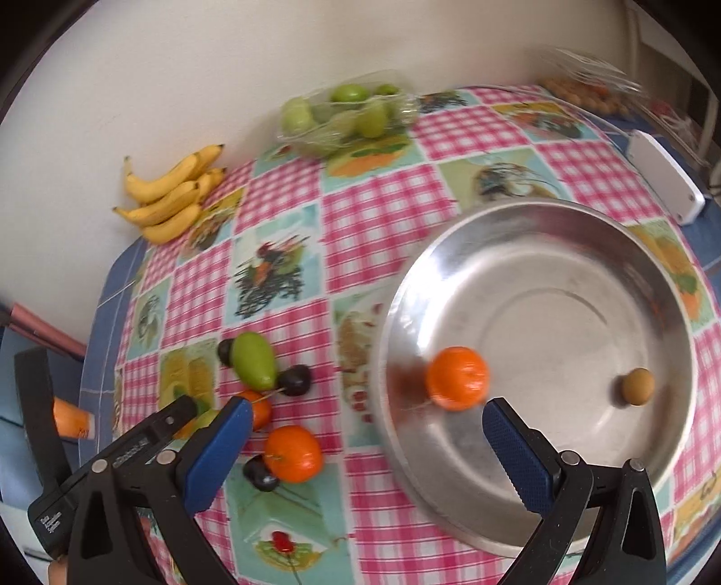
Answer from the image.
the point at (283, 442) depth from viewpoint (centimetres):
15.6
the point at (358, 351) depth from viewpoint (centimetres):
19.9
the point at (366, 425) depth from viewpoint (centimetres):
17.6
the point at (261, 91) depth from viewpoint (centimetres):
29.7
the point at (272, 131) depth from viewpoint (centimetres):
36.4
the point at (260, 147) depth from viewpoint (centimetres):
38.3
